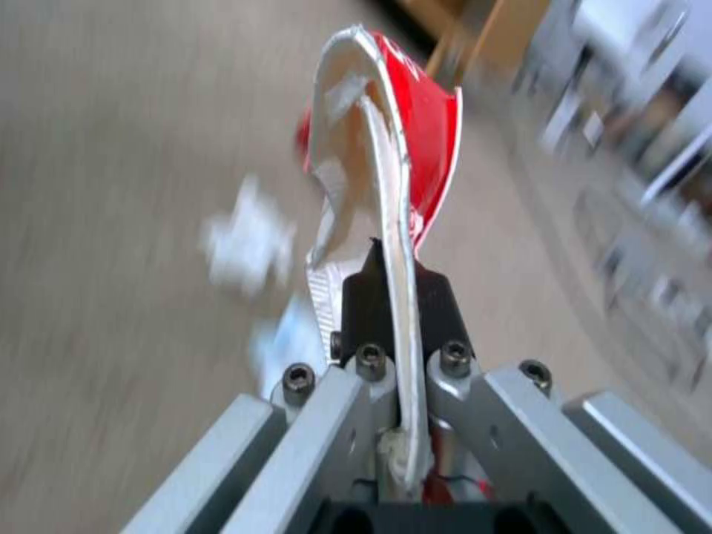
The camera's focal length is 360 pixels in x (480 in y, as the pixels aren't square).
Question: What's the depth to the flattened red-white paper cup near (392,149)?
Answer: About 11.8 centimetres from the camera.

Question: Between the surface at (656,151) and the surface at (162,331), what's closest to the camera?
Answer: The surface at (162,331) is closest.

Question: For this image, determine the depth of the surface at (667,124).
Answer: Estimated at 264.2 centimetres.

Question: camera to the surface at (192,126) distance pls
Answer: Approximately 52.3 centimetres.

Question: More than 20 centimetres between the camera and the surface at (38,268)?
Answer: Yes

Question: how far is it the surface at (682,411) to the flattened red-white paper cup near (392,149)
Answer: My estimate is 99.9 centimetres.

Question: The surface at (69,484) and the surface at (682,411): which of them is farther from the lens?
Answer: The surface at (682,411) is deeper.

Question: What's the straight distance from the surface at (38,268) over to the surface at (162,331)?
Answer: Somewhere around 10.9 centimetres.

